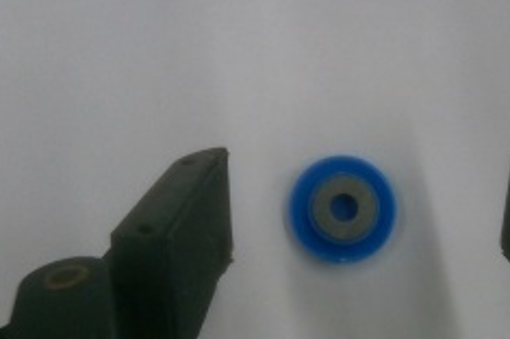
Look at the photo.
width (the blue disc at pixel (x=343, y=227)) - 2.9 centimeters
